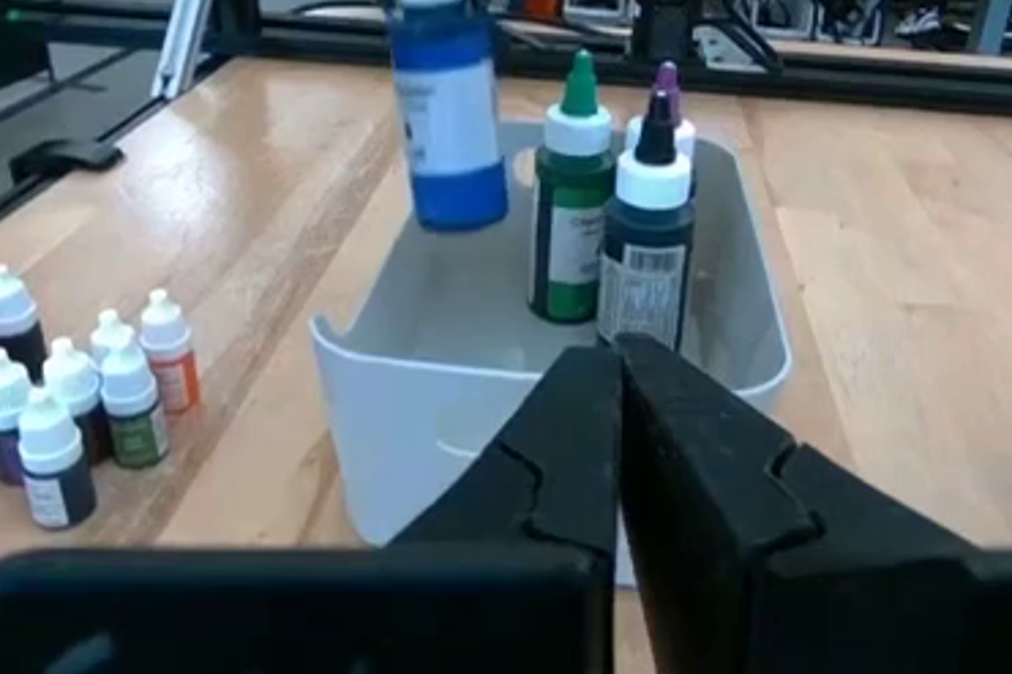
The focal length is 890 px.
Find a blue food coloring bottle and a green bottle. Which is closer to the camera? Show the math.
Blue food coloring bottle: pixel (448, 105), depth ~ 29.8 cm
Green bottle: pixel (576, 225), depth ~ 37.4 cm
Compare the depths: 29.8 < 37.4
Answer: blue food coloring bottle
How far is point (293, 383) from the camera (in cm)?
35.8
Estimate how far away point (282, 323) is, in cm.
39.6
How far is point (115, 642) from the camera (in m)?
0.036
